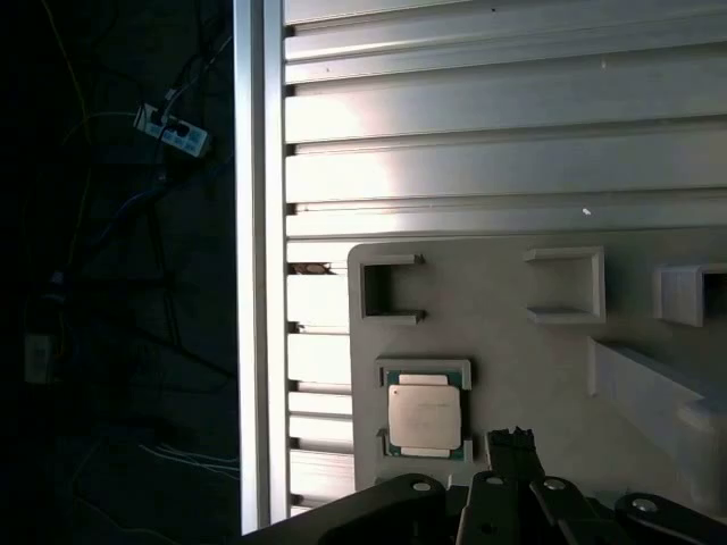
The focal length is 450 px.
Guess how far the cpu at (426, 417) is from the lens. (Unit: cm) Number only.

26.3

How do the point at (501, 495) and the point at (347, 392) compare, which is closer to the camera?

point at (501, 495)

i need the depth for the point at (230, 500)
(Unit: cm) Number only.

137.1

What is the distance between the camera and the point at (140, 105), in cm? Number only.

140.8

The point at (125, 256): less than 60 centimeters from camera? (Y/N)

N

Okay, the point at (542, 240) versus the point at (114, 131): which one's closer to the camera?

point at (542, 240)

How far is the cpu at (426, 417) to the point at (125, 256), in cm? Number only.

142.5

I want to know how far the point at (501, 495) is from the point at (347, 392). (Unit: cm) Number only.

20.0

